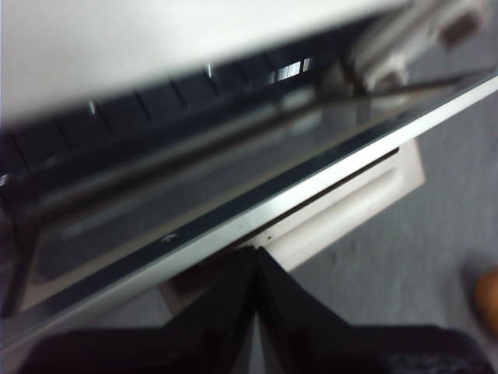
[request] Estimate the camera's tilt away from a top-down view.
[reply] approx. 22°
